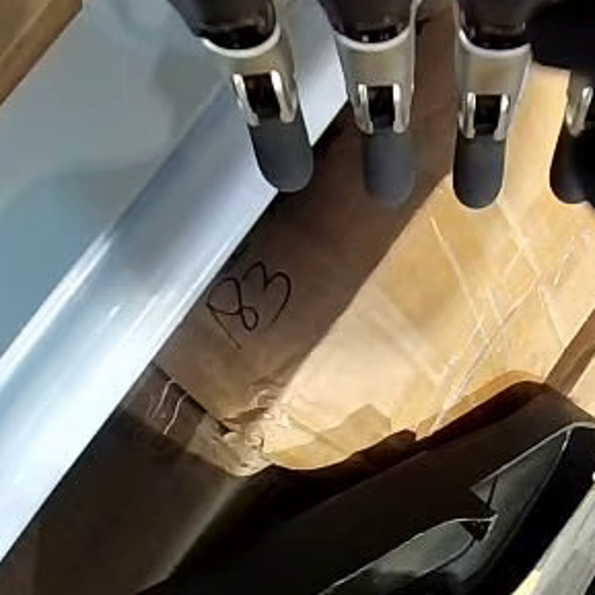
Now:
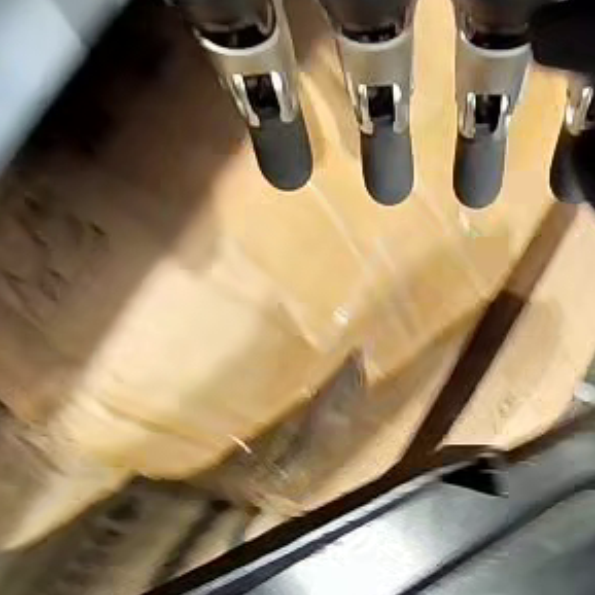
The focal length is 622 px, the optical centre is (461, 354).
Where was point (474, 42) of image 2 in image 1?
on the gripper
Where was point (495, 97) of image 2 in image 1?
on the gripper
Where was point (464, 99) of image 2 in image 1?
on the gripper
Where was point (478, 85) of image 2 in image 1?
on the gripper
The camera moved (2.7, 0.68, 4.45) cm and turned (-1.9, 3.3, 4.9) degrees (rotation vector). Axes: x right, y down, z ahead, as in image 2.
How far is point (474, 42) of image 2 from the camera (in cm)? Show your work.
In image 1: it moves with the camera, so can't triangulate
Depth ≈ 13.3 cm
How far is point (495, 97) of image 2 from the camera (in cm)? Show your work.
In image 1: it moves with the camera, so can't triangulate
Depth ≈ 14.5 cm
